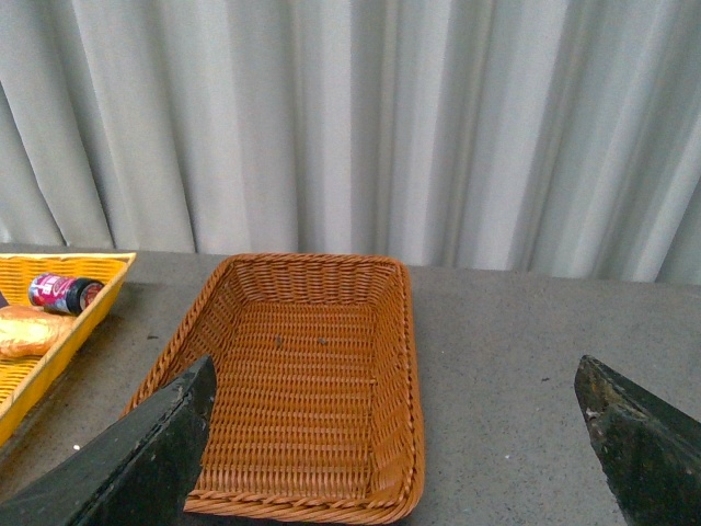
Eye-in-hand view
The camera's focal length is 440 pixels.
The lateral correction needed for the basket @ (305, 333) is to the left.
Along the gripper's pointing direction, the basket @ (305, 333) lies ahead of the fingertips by 34.1 cm.
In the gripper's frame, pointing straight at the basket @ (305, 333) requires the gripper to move down.
